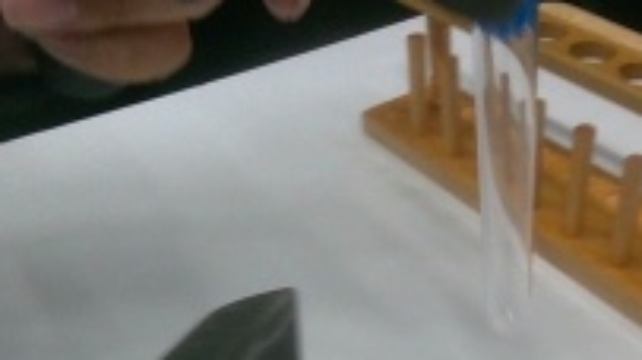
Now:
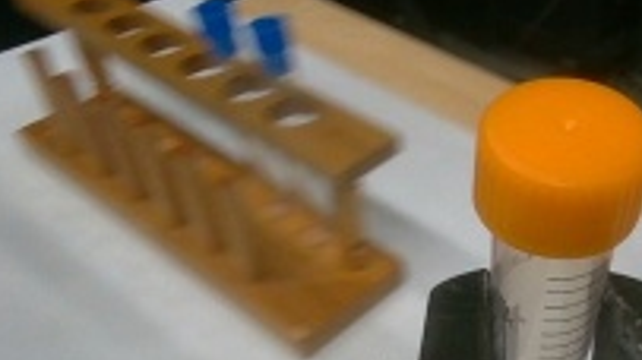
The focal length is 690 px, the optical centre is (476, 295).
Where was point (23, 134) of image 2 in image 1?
[367, 116]
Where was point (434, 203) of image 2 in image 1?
out of view
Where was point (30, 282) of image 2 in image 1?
[393, 249]
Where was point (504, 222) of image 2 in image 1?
moved
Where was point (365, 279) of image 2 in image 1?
out of view
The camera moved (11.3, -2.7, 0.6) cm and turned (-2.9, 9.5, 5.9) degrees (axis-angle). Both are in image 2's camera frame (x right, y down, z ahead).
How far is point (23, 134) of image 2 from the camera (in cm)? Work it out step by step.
Same point in image 1: (367, 116)
Lens distortion: small
With the camera's turn undone = (367, 116) rotated by (2.9, -9.5, -5.9) degrees = (222, 88)
Shift in x = 222 − 23 = 199 px
Pixels from centre = 222 − 476 = -254 px
Depth = (focal length × move right − pixels from centre × move ahead) / shift = (690 × 11.3 − (-254) × 0.6) / 199 = (7797 − (-152.4)) / 199 = 7949.4 / 199 = 39.9 cm
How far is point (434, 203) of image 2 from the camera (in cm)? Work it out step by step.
Same point in image 1: out of view, so can't triangulate
Depth by eye ≈ 39.0 cm
